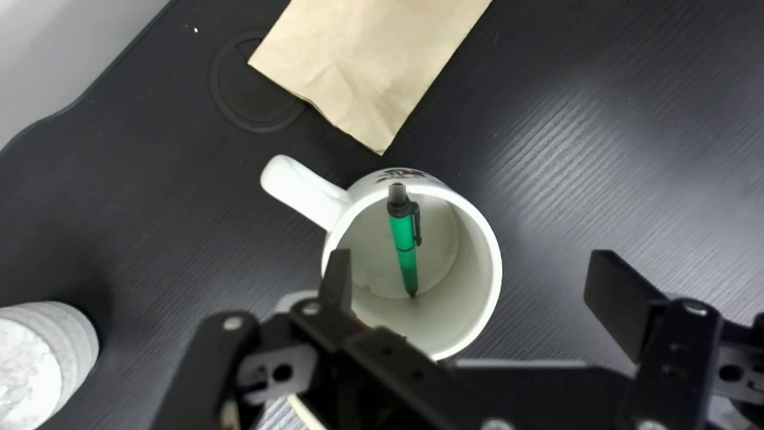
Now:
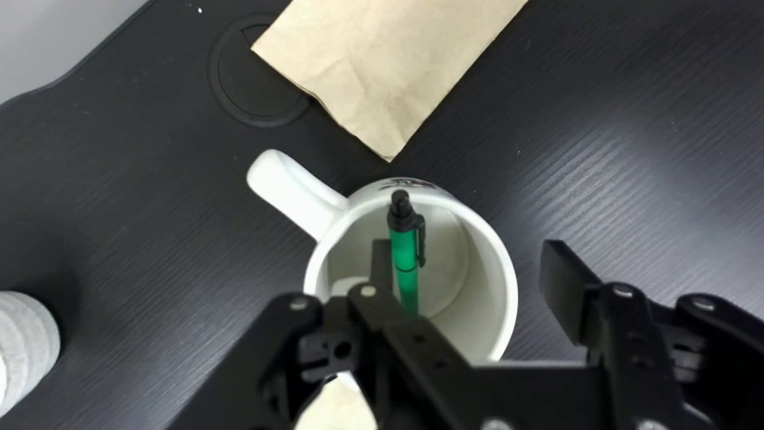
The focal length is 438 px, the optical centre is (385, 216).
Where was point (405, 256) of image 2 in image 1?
[404, 238]
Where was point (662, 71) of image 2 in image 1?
[617, 52]
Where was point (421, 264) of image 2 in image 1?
[418, 243]
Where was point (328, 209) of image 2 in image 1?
[335, 204]
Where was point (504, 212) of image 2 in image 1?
[486, 191]
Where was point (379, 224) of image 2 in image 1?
[381, 213]
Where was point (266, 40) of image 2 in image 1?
[260, 53]
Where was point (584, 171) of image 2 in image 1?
[554, 148]
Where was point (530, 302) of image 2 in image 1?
[514, 270]
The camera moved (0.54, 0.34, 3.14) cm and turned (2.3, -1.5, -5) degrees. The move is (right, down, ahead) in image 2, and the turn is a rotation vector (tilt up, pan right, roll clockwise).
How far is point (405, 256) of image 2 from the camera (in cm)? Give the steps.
Same point in image 1: (404, 238)
Lens distortion: small
With the camera's turn undone = (404, 238) rotated by (-2.3, 1.5, 5) degrees = (413, 258)
Parallax in x = 413 - 405 = 8 px, too small to triangulate
Depth ≈ 18.8 cm
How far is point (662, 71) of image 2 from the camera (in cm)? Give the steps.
Same point in image 1: (617, 52)
Lens distortion: small
With the camera's turn undone = (617, 52) rotated by (-2.3, 1.5, 5) degrees = (641, 91)
Parallax in x = 641 - 662 = -21 px
Pixels from centre = 641 - 385 = 256 px
Depth = (focal length * move right - pixels from centre * move ahead) / parallax = (438 * 0.54 - 256 * 3.14) / (-21) = (236.52 - 803.84) / (-21) = -567.32 / (-21) = 27.0 cm
